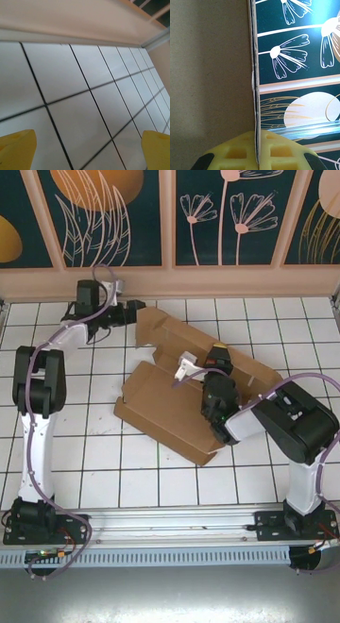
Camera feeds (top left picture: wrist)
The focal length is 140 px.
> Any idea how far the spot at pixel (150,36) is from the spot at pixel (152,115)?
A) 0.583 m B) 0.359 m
B
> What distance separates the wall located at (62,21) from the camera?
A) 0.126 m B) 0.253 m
B
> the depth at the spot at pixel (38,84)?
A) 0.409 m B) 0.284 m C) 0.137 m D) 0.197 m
D
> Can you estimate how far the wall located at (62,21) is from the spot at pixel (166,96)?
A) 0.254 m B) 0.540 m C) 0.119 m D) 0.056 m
B
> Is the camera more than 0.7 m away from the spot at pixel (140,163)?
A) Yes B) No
B
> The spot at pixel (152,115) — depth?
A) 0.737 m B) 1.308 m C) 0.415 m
C
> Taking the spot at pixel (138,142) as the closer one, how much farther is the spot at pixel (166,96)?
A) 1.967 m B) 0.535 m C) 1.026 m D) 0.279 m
D
